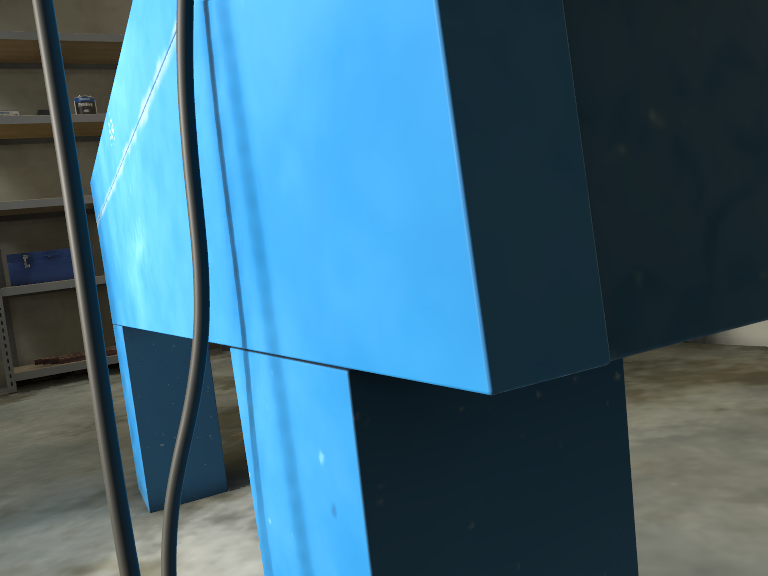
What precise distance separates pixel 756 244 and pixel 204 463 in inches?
42.87

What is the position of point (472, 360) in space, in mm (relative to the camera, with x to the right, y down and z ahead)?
(22, 18, 160)

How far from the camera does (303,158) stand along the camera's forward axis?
241mm

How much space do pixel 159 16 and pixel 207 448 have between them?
2.839 feet

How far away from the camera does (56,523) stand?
113.1cm

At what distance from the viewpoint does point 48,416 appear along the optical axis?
2.341 m

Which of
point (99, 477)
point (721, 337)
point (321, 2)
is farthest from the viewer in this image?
point (721, 337)

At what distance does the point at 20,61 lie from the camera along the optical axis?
3.663m

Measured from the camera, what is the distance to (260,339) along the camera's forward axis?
32.9cm

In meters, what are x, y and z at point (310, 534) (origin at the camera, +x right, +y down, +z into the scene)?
(-0.034, 0.113, 0.301)

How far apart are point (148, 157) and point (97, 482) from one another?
40.22 inches

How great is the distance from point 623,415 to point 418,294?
0.164 metres

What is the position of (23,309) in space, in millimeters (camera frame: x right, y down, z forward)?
(-2014, 120, 3655)

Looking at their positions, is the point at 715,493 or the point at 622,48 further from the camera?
the point at 715,493

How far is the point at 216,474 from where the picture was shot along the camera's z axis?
1161mm

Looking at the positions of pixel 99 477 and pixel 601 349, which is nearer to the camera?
pixel 601 349

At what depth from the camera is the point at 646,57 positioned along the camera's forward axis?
18.6 centimetres

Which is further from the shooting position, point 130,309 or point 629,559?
point 130,309

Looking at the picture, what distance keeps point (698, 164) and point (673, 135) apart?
13 mm

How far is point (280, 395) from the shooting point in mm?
312

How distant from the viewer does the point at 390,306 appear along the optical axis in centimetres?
19.5

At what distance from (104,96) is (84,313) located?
4073 mm

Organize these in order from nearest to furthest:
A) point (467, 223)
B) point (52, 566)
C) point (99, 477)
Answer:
point (467, 223) → point (52, 566) → point (99, 477)
